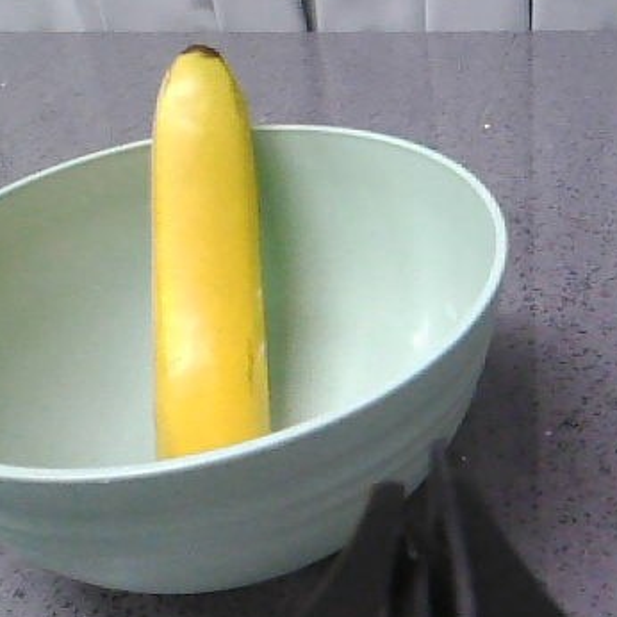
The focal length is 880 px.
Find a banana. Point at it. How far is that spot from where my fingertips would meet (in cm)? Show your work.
Where the fingertips would meet: pixel (430, 546), depth ≈ 11.7 cm
Banana: pixel (209, 327), depth ≈ 30.7 cm
Forward = object depth - fingertip depth = 30.7 - 11.7 = 19.0 cm
Right of the fingertips ≈ -7.2 cm
Down from the fingertips ≈ -2.4 cm
Straight-line distance = √(forward² + right² + down²) = √(19.0² + (-7.2)² + (-2.4)²) = 20.5 cm
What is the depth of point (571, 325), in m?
0.40
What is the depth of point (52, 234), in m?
0.34
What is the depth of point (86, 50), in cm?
78.3
